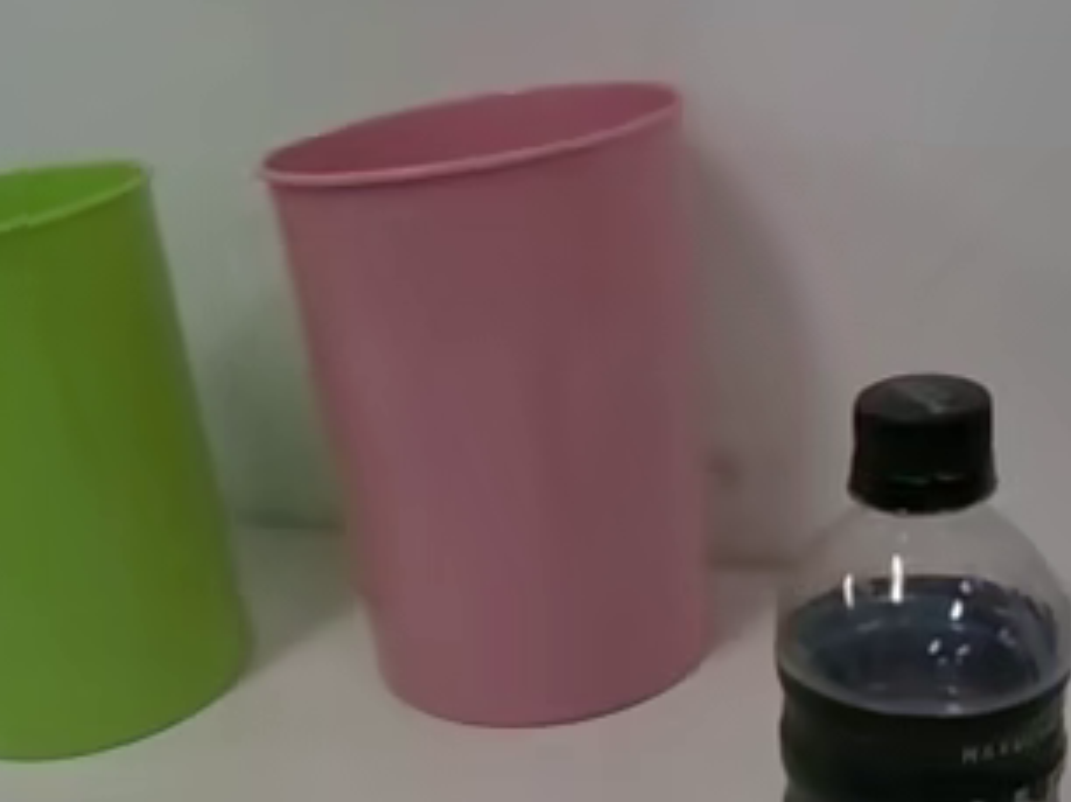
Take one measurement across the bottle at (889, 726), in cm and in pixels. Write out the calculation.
Real size ≈ 6.3 cm
Endpoints: (782, 726), (1062, 726)
Apparent size = 1062 - 782 = 280 px
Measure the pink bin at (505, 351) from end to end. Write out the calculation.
Real size ≈ 26.2 cm
Endpoints: (466, 98), (543, 720)
Apparent size = sqrt((543 - 466)^2 + (720 - 98)^2) = 627 px
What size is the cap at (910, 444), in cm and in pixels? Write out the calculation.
Real size ≈ 2.9 cm
Endpoints: (855, 444), (992, 444)
Apparent size = 992 - 855 = 137 px
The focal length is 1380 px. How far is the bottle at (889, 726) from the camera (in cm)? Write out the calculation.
Depth = focal length * real size / apparent size = 1380 * 6.3 / 280 = 31.1 cm
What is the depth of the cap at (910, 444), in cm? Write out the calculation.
Depth = focal length * real size / apparent size = 1380 * 2.9 / 137 = 29.2 cm
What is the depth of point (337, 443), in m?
0.536
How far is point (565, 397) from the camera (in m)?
0.494
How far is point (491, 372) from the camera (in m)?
0.486
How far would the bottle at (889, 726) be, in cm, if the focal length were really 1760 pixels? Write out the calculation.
Depth = focal length * real size / apparent size = 1760 * 6.3 / 280 = 39.6 cm
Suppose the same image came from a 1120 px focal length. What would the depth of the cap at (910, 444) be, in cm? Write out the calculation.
Depth = focal length * real size / apparent size = 1120 * 2.9 / 137 = 23.7 cm
